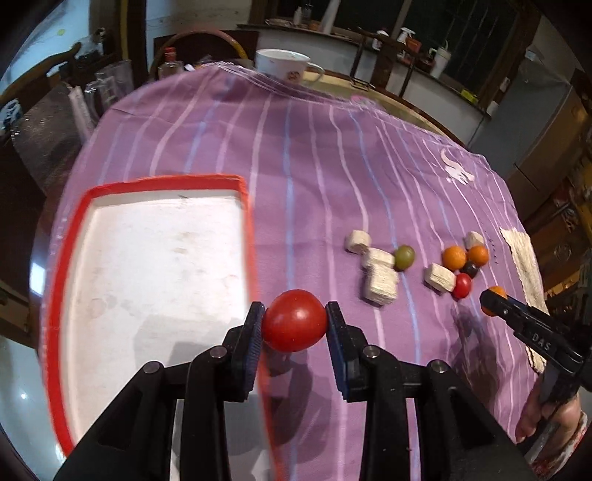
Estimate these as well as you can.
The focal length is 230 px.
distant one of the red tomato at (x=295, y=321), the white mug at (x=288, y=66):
The white mug
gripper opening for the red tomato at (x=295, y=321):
3.3 cm
